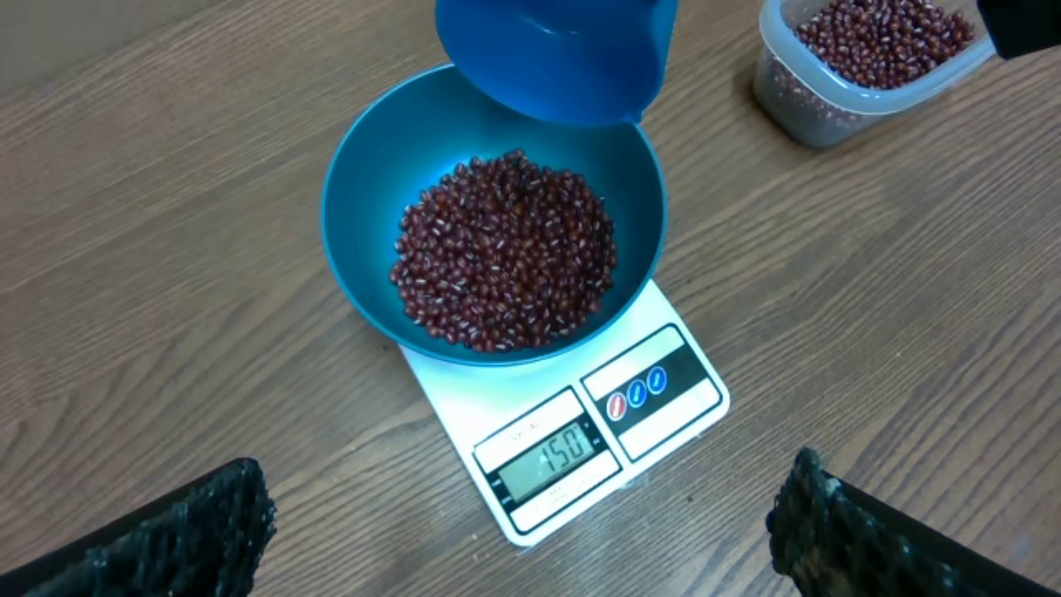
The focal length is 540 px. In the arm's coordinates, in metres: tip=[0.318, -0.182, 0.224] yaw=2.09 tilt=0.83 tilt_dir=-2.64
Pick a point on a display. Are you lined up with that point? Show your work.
Display: at (551, 458)
Spot straight below the gripper: (524, 504)
Error right in the image ≈ 0.014 m
Error up in the image ≈ 0.025 m
Image right, in the arm's axes = (cos(yaw), sin(yaw)) = (cos(2.09), sin(2.09)) = (-0.496, 0.868)
Image up, in the arm's axes = (-sin(yaw), cos(yaw)) = (-0.868, -0.496)
Move = error right × image right + error up × image up = 0.014 × (-0.496, 0.868) + 0.025 × (-0.868, -0.496) = (-0.029, 0.000) m
New position = tip + move = (0.318, -0.182) + (-0.029, 0.000) = (0.289, -0.182) m
Length of the move = √((-0.029)² + 0.000²) = 0.029 m
Lined up (within 0.02 m)? 0.029 ≥ 0.02, so no
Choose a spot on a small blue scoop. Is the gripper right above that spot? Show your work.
Small blue scoop: at (561, 57)
Spot straight below the gripper: (524, 504)
Error right in the image ≈ 0.014 m
Error up in the image ≈ 0.186 m
Image right, in the arm's axes = (cos(yaw), sin(yaw)) = (cos(2.09), sin(2.09)) = (-0.496, 0.868)
Image up, in the arm's axes = (-sin(yaw), cos(yaw)) = (-0.868, -0.496)
Move = error right × image right + error up × image up = 0.014 × (-0.496, 0.868) + 0.186 × (-0.868, -0.496) = (-0.168, -0.080) m
New position = tip + move = (0.318, -0.182) + (-0.168, -0.080) = (0.150, -0.262) m
Length of the move = √((-0.168)² + (-0.080)²) = 0.186 m
Lined up (within 0.02 m)? 0.186 ≥ 0.02, so no
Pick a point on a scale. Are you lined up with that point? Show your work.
Scale: at (561, 423)
Spot straight below the gripper: (524, 504)
Error right in the image ≈ 0.020 m
Error up in the image ≈ 0.044 m
Image right, in the arm's axes = (cos(yaw), sin(yaw)) = (cos(2.09), sin(2.09)) = (-0.496, 0.868)
Image up, in the arm's axes = (-sin(yaw), cos(yaw)) = (-0.868, -0.496)
Move = error right × image right + error up × image up = 0.020 × (-0.496, 0.868) + 0.044 × (-0.868, -0.496) = (-0.048, -0.004) m
New position = tip + move = (0.318, -0.182) + (-0.048, -0.004) = (0.270, -0.186) m
Length of the move = √((-0.048)² + (-0.004)²) = 0.048 m
Lined up (within 0.02 m)? 0.048 ≥ 0.02, so no
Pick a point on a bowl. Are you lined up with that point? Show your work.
Bowl: at (433, 125)
Spot straight below the gripper: (524, 504)
Error right in the image ≈ -0.055 m
Error up in the image ≈ 0.204 m
Image right, in the arm's axes = (cos(yaw), sin(yaw)) = (cos(2.09), sin(2.09)) = (-0.496, 0.868)
Image up, in the arm's axes = (-sin(yaw), cos(yaw)) = (-0.868, -0.496)
Move = error right × image right + error up × image up = -0.055 × (-0.496, 0.868) + 0.204 × (-0.868, -0.496) = (-0.150, -0.149) m
New position = tip + move = (0.318, -0.182) + (-0.150, -0.149) = (0.168, -0.331) m
Length of the move = √((-0.150)² + (-0.149)²) = 0.211 m
Lined up (within 0.02 m)? 0.211 ≥ 0.02, so no
